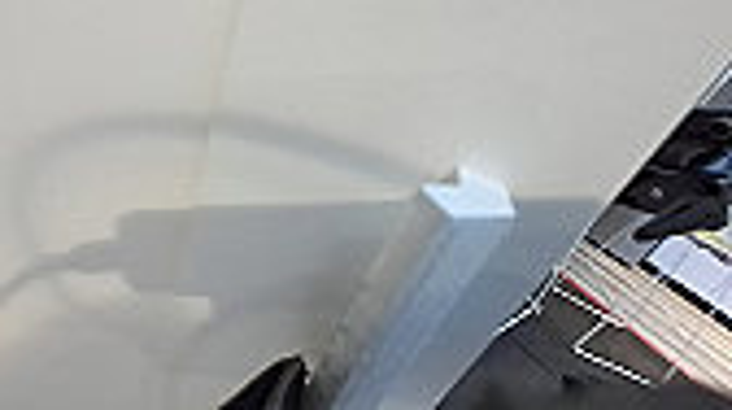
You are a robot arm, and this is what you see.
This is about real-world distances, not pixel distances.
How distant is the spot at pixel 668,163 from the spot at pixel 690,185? 26mm
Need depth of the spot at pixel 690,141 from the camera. 311mm
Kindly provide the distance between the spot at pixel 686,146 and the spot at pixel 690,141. 5mm
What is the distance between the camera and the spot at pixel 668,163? 317mm
